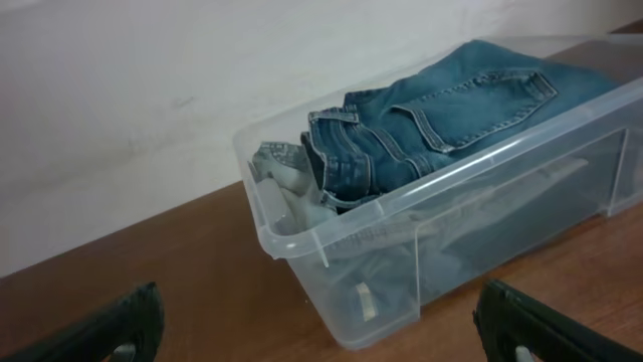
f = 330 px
1. I want to know the distance between the gripper fingertips and the blue-grey garment located at (x=407, y=127). In cm, please.
27.1 centimetres.
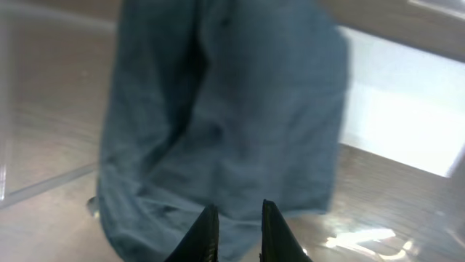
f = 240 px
2. I want to know the distance between the gripper fingertips and the blue-grey garment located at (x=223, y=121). In cm, please.
5.5 centimetres.
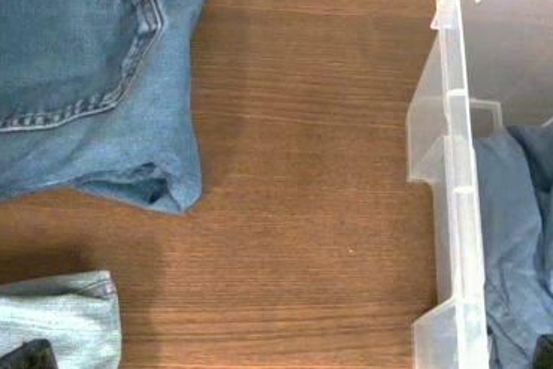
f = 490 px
3. I want to know the distance between the gripper fingertips and the blue-grey garment located at (x=6, y=27). In cm, please.
35.5 centimetres.
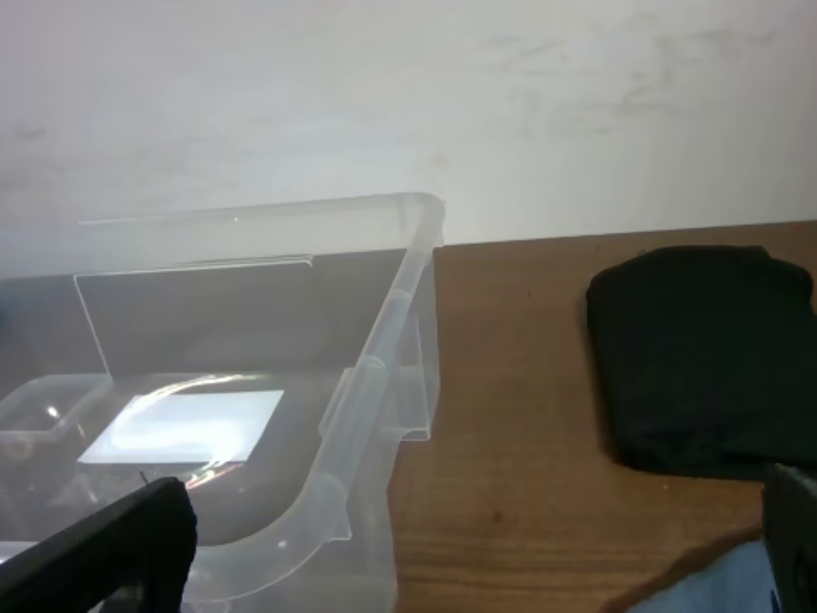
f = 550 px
4. I want to know the distance between the gripper fingertips and the black garment located at (x=741, y=392). In cm, please.
28.6 centimetres.
